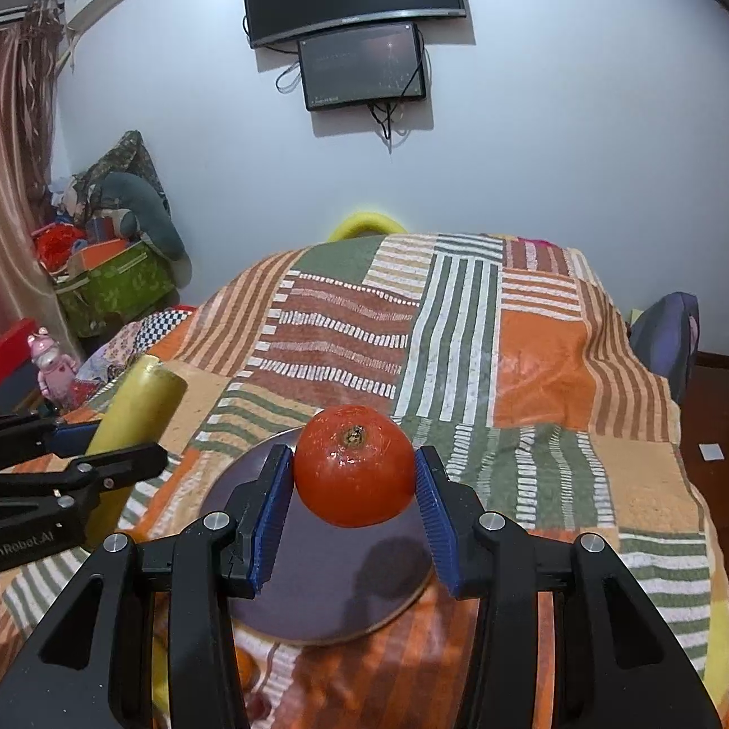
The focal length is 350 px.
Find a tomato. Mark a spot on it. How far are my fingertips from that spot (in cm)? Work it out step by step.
Where the fingertips would meet: at (352, 467), depth ≈ 12.9 cm
Tomato: at (355, 474), depth ≈ 10.3 cm
Forward = object depth - fingertip depth = 10.3 - 12.9 = -2.6 cm
Right of the fingertips ≈ 0.1 cm
Down from the fingertips ≈ -0.5 cm
Total distance = √(forward² + right² + down²) = √((-2.6)² + 0.1² + (-0.5)²) = 2.6 cm
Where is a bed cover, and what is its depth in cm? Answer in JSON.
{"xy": [493, 345], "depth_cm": 36.3}
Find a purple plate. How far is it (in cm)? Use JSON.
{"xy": [337, 583], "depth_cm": 20.6}
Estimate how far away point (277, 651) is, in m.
0.162
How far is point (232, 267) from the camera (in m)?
1.440
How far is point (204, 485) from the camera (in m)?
0.291
